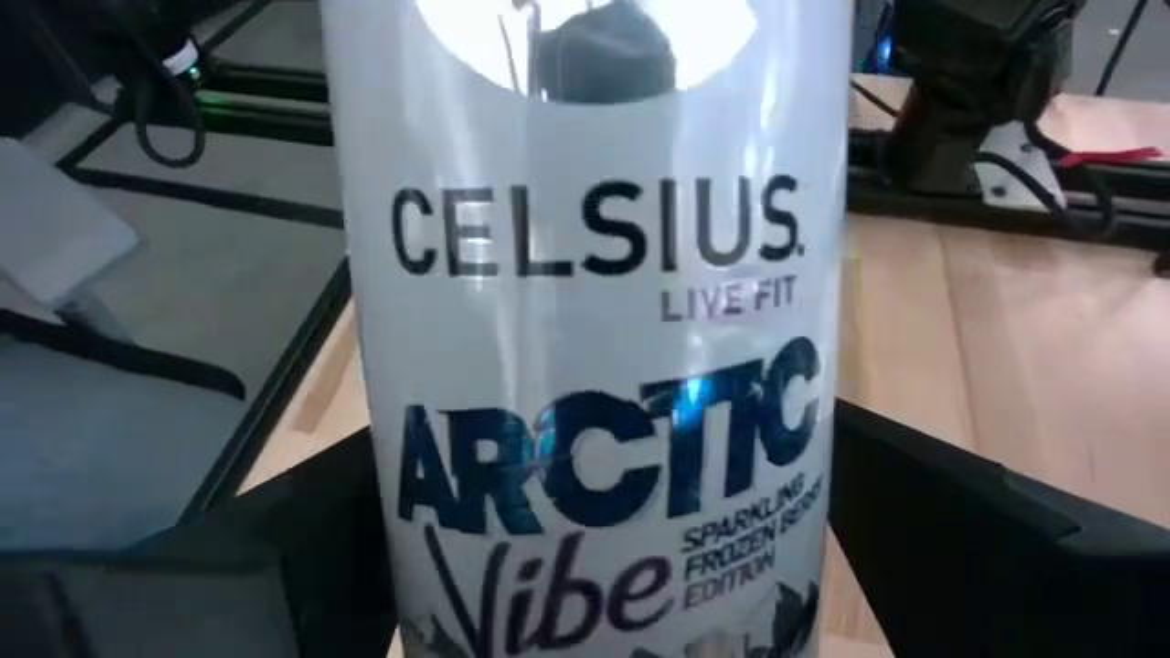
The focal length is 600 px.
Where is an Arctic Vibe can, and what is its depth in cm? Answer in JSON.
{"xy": [591, 145], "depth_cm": 5.5}
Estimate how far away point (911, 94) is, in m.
0.385
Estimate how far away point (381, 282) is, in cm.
6.3
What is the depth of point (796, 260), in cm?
6.3
